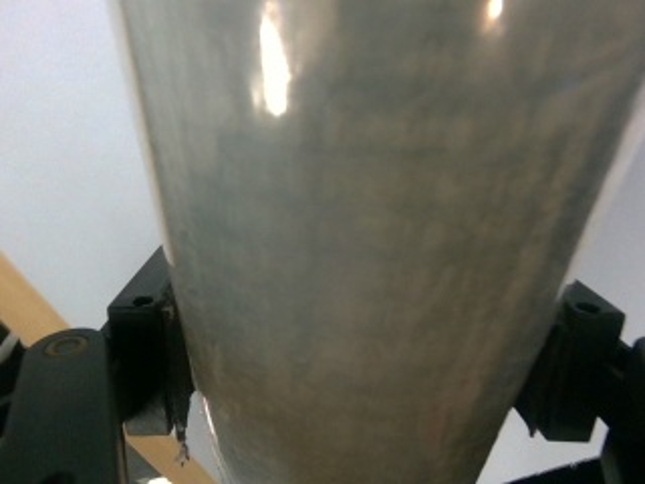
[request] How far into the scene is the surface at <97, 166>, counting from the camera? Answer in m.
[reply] 0.167 m
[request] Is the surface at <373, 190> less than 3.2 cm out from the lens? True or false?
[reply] false
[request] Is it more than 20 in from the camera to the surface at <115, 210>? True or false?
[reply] false
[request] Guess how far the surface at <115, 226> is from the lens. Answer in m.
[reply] 0.180 m
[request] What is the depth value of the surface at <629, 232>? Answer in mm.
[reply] 189 mm
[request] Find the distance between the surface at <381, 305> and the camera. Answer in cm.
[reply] 5.6 cm
